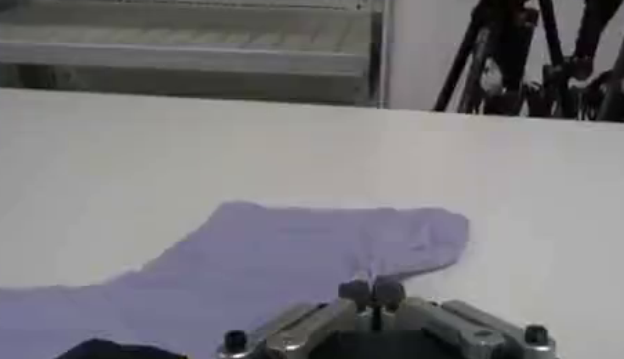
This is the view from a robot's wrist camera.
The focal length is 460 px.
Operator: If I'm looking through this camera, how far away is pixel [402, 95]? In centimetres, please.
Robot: 119.0
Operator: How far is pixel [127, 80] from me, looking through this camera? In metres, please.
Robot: 1.281
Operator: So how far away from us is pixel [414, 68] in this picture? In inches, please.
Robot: 45.7
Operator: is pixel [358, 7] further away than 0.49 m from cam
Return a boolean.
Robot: True
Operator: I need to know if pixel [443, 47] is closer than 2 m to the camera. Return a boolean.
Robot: True
